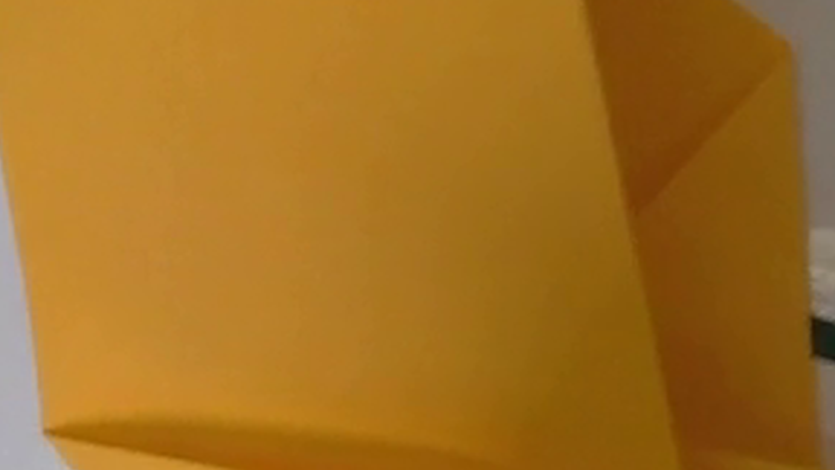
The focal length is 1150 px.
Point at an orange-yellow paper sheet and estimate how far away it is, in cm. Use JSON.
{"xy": [401, 172], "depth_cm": 10.7}
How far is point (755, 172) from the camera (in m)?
0.112
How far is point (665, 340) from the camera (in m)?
0.109
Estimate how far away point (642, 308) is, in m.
0.096
